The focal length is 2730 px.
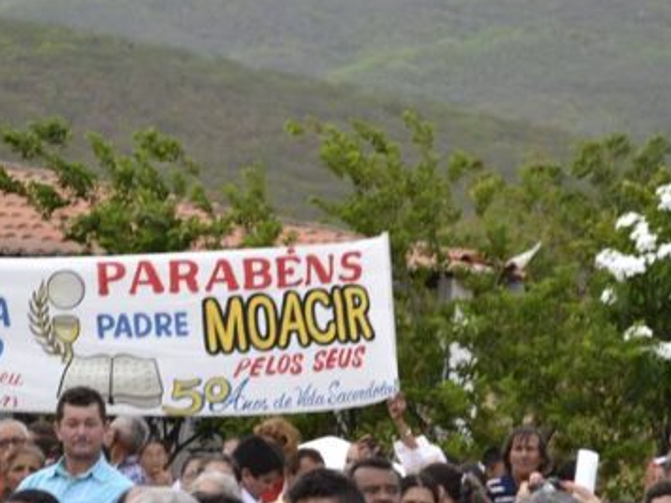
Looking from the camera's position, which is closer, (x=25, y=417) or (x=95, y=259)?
(x=95, y=259)

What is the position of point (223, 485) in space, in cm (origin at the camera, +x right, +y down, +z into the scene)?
(-41, 86, 1002)

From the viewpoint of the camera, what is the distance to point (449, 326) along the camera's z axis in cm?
2270

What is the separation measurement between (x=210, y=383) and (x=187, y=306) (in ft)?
1.77

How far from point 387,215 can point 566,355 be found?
3.93 meters

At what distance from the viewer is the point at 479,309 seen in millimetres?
22725

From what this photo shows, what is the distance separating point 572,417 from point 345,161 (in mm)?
4244

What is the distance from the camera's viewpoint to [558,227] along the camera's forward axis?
166 feet

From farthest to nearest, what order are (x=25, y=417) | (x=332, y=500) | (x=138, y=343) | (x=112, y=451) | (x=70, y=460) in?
(x=25, y=417)
(x=138, y=343)
(x=112, y=451)
(x=70, y=460)
(x=332, y=500)

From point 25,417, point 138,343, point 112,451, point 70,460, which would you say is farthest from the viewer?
point 25,417

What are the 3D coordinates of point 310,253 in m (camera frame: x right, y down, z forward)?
(-0.16, 0.01, 17.46)

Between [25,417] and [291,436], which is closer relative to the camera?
[291,436]

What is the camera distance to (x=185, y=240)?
78.3 ft

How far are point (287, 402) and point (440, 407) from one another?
5.28 metres

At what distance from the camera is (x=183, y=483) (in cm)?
1230

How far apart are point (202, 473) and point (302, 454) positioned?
9.83 feet

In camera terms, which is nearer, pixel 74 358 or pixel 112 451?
pixel 112 451

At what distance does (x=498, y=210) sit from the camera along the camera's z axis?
50.8 metres

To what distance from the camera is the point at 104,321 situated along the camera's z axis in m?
17.4

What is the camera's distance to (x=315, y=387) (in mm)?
17275

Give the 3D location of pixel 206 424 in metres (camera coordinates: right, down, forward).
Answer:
(-1.06, 1.42, 22.35)

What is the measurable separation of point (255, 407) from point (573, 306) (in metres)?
5.60

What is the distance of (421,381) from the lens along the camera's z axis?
2309 cm
